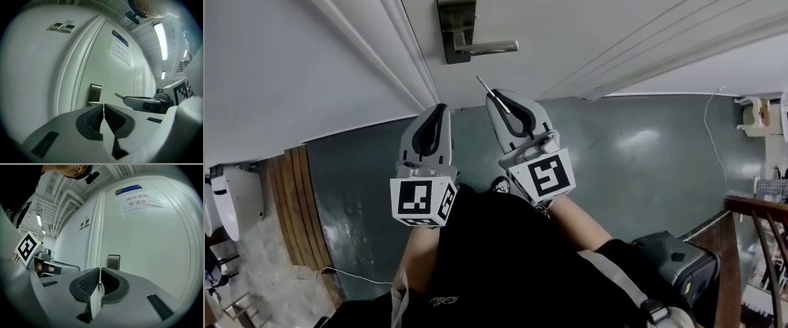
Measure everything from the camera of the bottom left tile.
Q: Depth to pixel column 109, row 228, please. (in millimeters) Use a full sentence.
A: Pixel column 109, row 228 lies at roughly 323 millimeters from the camera.
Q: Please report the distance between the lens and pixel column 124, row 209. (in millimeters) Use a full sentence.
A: The distance from the camera to pixel column 124, row 209 is 276 millimeters.
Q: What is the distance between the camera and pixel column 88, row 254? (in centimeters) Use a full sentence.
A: Measured from the camera, pixel column 88, row 254 is 35.5 centimeters away.
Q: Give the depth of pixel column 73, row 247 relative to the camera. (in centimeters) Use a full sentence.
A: Pixel column 73, row 247 is at a depth of 60.7 centimeters.
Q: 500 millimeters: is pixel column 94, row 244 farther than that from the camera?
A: no
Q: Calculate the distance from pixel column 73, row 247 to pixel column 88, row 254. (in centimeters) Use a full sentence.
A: The vector from pixel column 73, row 247 to pixel column 88, row 254 has a length of 38.1 centimeters.
